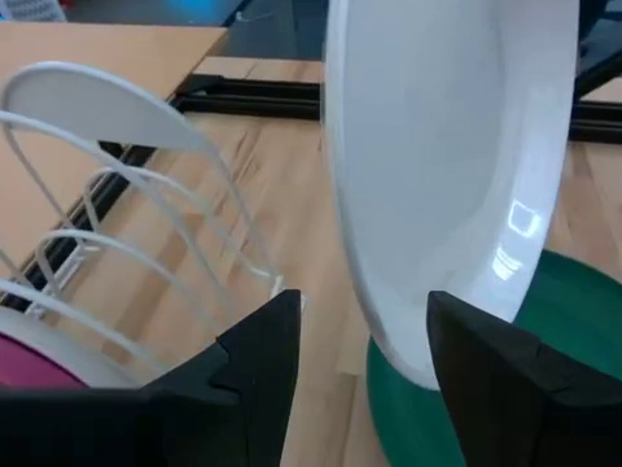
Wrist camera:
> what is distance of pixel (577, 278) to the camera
37.5 centimetres from the camera.
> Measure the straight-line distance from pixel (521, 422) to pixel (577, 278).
About 38.0 centimetres, straight-line.
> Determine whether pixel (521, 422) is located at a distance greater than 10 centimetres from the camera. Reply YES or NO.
NO
